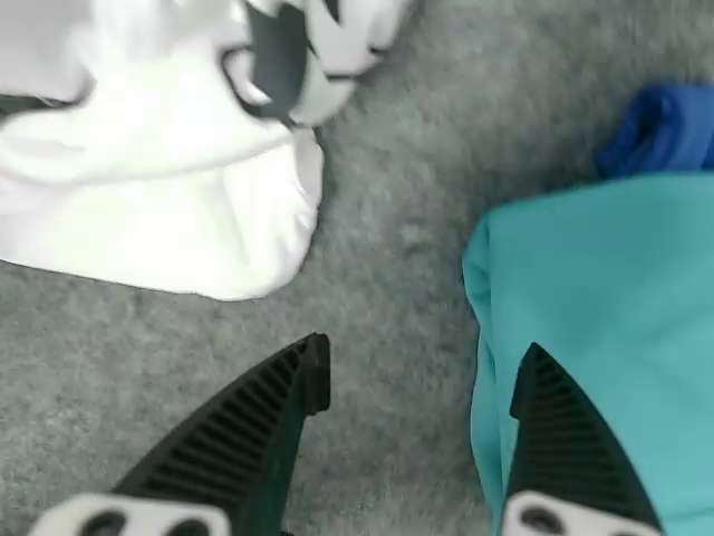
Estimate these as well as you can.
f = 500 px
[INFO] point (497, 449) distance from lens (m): 0.21
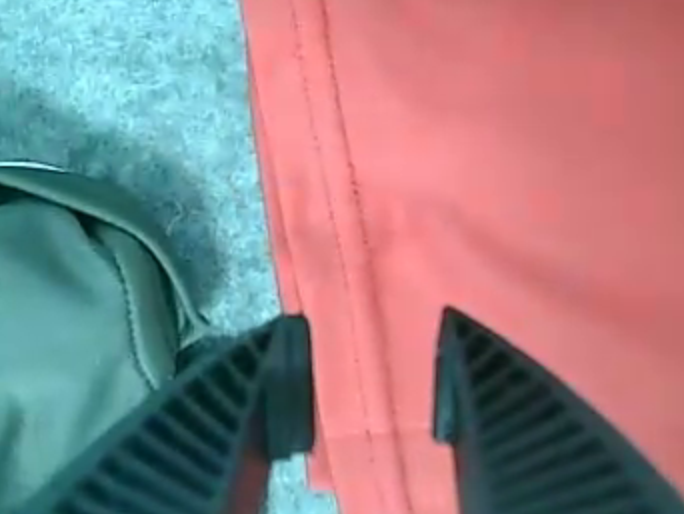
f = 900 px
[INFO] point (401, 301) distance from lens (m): 0.21
